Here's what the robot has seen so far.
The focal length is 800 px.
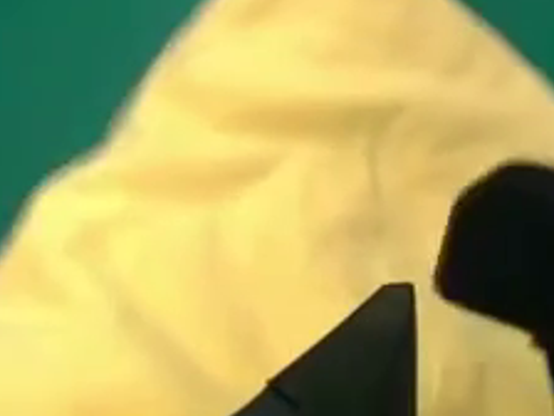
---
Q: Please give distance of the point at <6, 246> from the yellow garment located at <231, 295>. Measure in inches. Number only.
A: 2.7
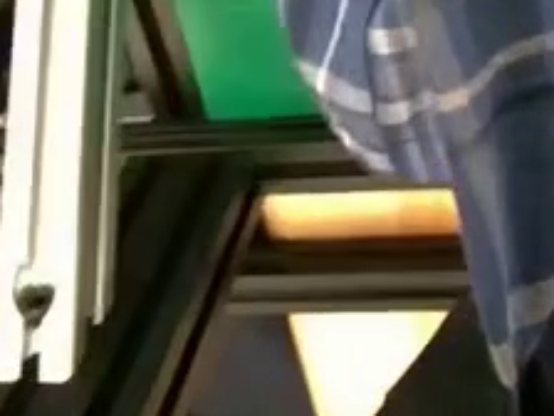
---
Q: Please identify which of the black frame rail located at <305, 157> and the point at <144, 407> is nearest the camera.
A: point at <144, 407>
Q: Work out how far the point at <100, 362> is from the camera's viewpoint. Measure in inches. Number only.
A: 7.5
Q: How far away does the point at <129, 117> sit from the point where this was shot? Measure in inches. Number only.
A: 11.1
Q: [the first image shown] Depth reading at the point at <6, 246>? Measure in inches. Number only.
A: 10.2
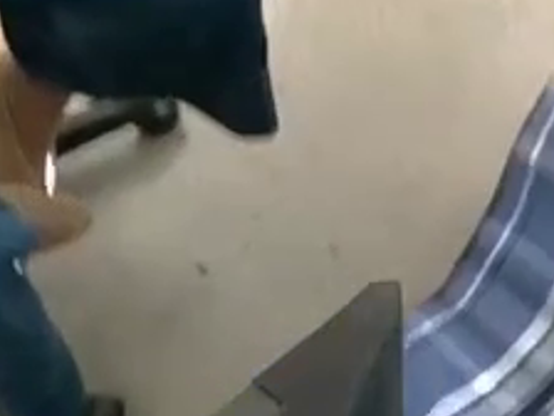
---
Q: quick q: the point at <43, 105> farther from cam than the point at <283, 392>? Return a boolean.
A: True
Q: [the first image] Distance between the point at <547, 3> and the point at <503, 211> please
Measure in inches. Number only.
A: 10.9
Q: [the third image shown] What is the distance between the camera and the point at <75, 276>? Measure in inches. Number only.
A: 42.7
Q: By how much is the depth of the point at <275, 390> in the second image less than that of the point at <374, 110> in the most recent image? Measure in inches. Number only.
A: 31.5
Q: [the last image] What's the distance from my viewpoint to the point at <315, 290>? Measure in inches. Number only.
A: 41.6
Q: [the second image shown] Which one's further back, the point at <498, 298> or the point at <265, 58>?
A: point at <265, 58>
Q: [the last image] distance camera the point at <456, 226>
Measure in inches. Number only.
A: 42.3
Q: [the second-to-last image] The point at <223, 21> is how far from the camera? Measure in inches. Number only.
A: 9.9
